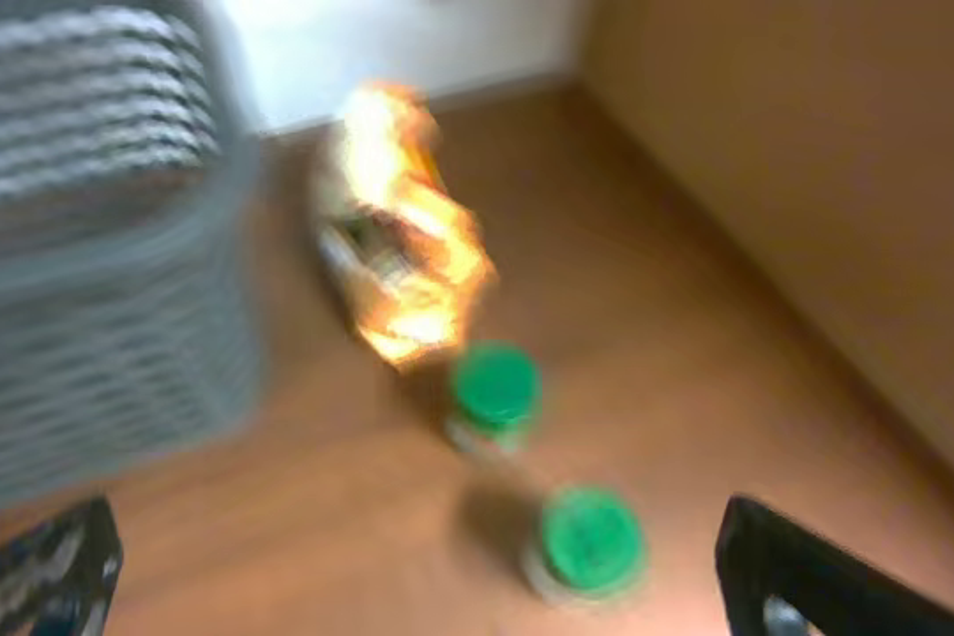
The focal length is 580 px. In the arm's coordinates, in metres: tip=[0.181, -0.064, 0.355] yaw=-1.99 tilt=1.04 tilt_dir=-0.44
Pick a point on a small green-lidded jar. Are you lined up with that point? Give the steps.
Small green-lidded jar: at (493, 370)
Spot straight below the gripper: below the picture
Gap right in the picture ≈ 0.060 m
Gap up in the picture ≈ 0.192 m
Picture right, in the arm's axes = (cos(yaw), sin(yaw)) = (cos(-1.99), sin(-1.99)) = (-0.407, -0.913)
Picture up, in the arm's axes = (-sin(yaw), cos(yaw)) = (0.913, -0.407)
Move = gap right · picture right + gap up · picture up = 0.060 · (-0.407, -0.913) + 0.192 · (0.913, -0.407) = (0.151, -0.133) m
New position = tip + move = (0.181, -0.064) + (0.151, -0.133) = (0.332, -0.197) m
Distance to move = √(0.151² + (-0.133)²) = 0.201 m
Lined up (within 0.02 m)? 0.201 ≥ 0.02, so no
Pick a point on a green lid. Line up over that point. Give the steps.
Green lid: at (592, 539)
Spot straight below the gripper: below the picture
Gap right in the picture ≈ 0.118 m
Gap up in the picture ≈ 0.069 m
Picture right, in the arm's axes = (cos(yaw), sin(yaw)) = (cos(-1.99), sin(-1.99)) = (-0.407, -0.913)
Picture up, in the arm's axes = (-sin(yaw), cos(yaw)) = (0.913, -0.407)
Move = gap right · picture right + gap up · picture up = 0.118 · (-0.407, -0.913) + 0.069 · (0.913, -0.407) = (0.015, -0.136) m
New position = tip + move = (0.181, -0.064) + (0.015, -0.136) = (0.196, -0.200) m
Distance to move = √(0.015² + (-0.136)²) = 0.137 m
Lined up before moving (within 0.02 m)? 0.137 ≥ 0.02, so no
